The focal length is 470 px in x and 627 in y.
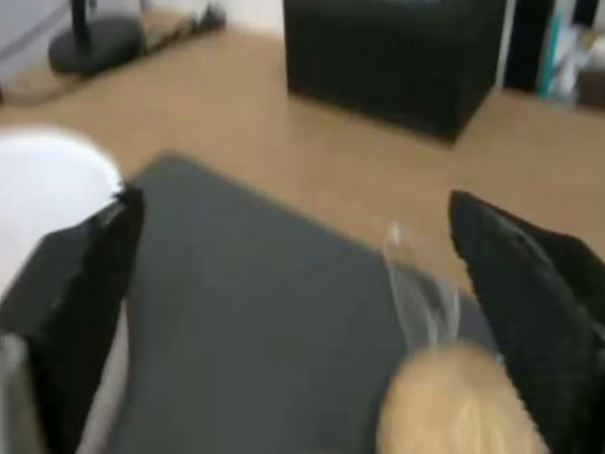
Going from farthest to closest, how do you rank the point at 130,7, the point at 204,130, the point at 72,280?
the point at 130,7, the point at 204,130, the point at 72,280

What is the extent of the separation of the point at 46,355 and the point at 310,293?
271 mm

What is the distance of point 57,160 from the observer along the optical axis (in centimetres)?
31.8

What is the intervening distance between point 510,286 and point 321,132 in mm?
395

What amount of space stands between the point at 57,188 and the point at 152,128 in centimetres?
21.1

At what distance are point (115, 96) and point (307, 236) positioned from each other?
0.331 metres

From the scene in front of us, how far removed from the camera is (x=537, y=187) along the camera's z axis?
0.421 metres

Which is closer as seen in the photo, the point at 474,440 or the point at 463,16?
the point at 474,440

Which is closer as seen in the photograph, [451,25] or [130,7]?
[451,25]

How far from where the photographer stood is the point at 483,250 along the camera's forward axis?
12.5cm

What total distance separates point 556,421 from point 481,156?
0.384 metres

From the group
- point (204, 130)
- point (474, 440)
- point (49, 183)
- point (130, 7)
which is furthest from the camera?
point (130, 7)

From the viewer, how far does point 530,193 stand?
415 mm

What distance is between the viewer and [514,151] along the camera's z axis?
457mm

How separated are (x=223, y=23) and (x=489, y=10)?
41.3 centimetres

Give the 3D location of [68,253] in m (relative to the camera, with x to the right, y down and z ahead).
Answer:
(-0.052, 0.004, 0.099)

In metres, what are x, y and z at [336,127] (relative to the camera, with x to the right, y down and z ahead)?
(0.035, -0.080, 0.505)

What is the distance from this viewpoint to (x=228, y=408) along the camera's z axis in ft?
0.952

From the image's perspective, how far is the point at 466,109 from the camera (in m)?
0.468

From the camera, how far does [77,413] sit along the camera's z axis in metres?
0.090

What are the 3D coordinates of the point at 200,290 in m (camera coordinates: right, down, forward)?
(-0.079, 0.036, 0.353)

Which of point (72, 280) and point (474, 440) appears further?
point (474, 440)

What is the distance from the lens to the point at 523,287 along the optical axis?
108 mm
